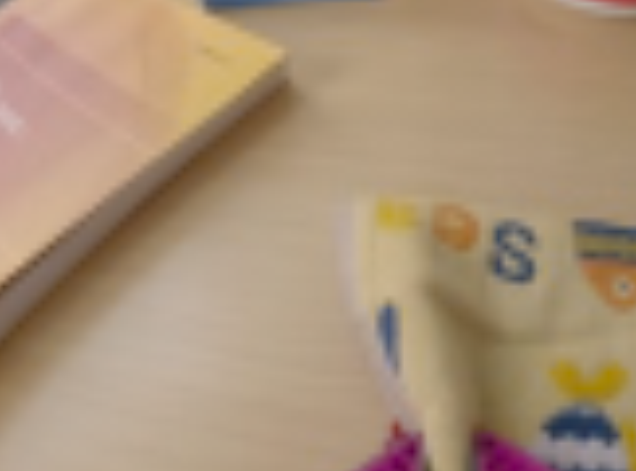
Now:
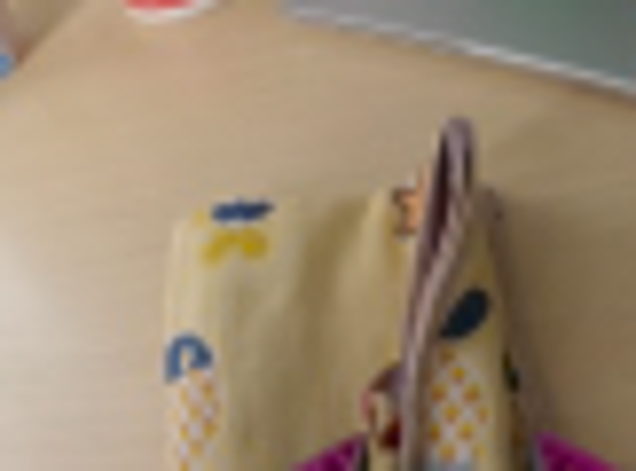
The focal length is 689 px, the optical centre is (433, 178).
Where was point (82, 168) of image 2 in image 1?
[529, 143]
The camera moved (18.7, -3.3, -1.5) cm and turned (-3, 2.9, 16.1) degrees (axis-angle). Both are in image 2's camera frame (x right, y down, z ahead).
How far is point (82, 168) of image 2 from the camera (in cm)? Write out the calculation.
Match in image 1: (529, 143)
Lens distortion: too large to triangulate
Estimated depth ~ 30.0 cm
